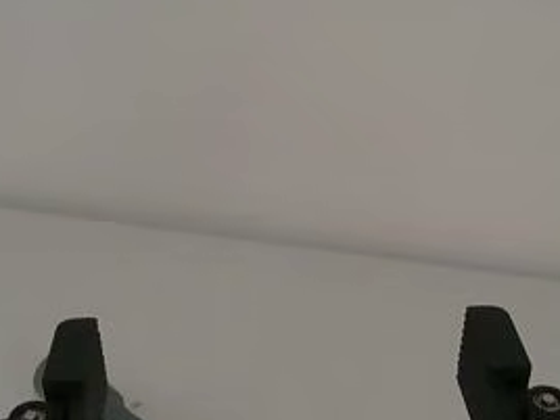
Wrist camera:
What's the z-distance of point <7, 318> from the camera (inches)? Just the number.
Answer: 17.3
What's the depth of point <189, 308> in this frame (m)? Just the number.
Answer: 0.458
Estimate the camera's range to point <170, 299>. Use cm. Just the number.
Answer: 46.2
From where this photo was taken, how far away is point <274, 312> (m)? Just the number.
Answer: 0.460
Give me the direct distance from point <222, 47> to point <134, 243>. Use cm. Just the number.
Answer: 13.3
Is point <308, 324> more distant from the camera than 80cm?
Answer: nope
